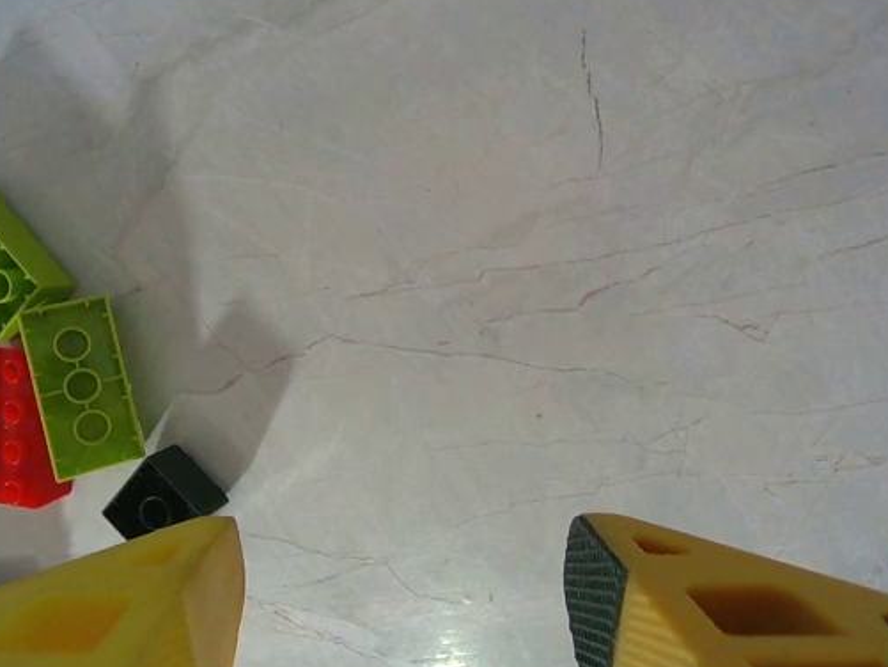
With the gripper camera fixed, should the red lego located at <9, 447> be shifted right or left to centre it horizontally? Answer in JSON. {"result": "right"}
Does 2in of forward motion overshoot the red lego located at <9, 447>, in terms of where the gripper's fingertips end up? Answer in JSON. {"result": false}
